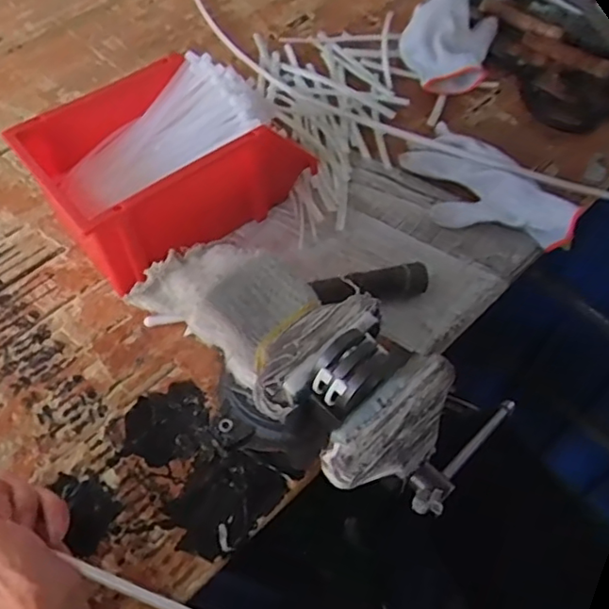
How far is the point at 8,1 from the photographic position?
887mm

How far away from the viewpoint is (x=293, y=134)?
700mm

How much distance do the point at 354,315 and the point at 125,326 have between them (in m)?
0.241

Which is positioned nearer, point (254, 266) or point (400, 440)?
point (400, 440)

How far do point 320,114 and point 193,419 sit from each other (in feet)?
1.312

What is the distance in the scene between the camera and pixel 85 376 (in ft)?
1.752

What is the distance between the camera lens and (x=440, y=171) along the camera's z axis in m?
0.670

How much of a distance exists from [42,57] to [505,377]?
2.944 ft

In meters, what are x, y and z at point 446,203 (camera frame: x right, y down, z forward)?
(0.151, -0.108, 0.652)

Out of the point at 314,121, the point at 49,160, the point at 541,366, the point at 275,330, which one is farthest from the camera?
the point at 541,366

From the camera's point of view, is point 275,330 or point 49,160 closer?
point 275,330

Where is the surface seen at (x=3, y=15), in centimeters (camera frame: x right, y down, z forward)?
(-42.6, -40.9, 86.7)

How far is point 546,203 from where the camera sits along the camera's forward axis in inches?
24.58

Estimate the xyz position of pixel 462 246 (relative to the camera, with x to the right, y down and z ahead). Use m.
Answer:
(0.160, -0.059, 0.623)

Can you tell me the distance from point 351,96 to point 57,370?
0.467m

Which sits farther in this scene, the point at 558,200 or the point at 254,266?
the point at 558,200

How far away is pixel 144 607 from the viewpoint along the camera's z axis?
436 mm

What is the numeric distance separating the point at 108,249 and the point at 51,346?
110mm

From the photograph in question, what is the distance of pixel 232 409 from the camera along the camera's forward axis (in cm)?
50.2

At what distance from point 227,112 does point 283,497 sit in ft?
1.194

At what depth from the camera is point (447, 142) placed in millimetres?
675

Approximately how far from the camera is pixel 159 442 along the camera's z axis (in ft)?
1.650

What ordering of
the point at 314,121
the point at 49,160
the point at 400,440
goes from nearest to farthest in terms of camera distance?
the point at 400,440 < the point at 49,160 < the point at 314,121
